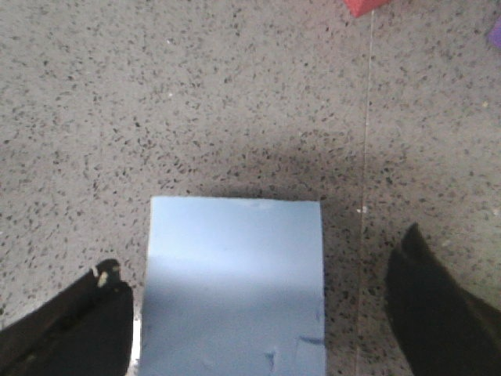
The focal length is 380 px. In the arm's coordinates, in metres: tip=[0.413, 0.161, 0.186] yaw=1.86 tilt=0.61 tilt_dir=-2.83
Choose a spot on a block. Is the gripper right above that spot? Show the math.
Block: pixel (236, 283)
Where the gripper would land: (258, 284)
Gap right in the picture ≈ -0.007 m
Gap up in the picture ≈ 0.000 m
Picture right, in the arm's axes = (cos(yaw), sin(yaw)) = (cos(1.86), sin(1.86)) = (-0.285, 0.958)
Picture up, in the arm's axes = (-sin(yaw), cos(yaw)) = (-0.958, -0.285)
Move = gap right × picture right + gap up × picture up = -0.007 × (-0.285, 0.958) + 0.000 × (-0.958, -0.285) = (0.002, -0.007) m
Target = tip + move = (0.413, 0.161) + (0.002, -0.007) = (0.415, 0.154) m
Distance to move = √(0.002² + (-0.007)²) = 0.007 m
Lined up (within 0.02 m)? 0.007 < 0.02, so yes
